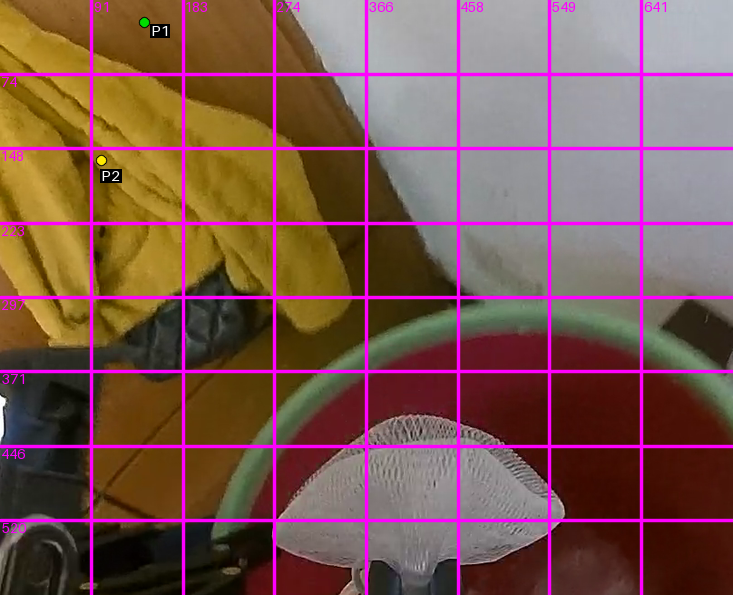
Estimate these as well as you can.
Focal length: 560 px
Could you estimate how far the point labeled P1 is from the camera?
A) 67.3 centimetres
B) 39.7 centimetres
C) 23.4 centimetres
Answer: A
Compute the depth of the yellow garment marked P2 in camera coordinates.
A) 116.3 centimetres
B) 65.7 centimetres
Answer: B
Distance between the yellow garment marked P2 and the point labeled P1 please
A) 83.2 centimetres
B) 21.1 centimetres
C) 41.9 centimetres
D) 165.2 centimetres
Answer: B
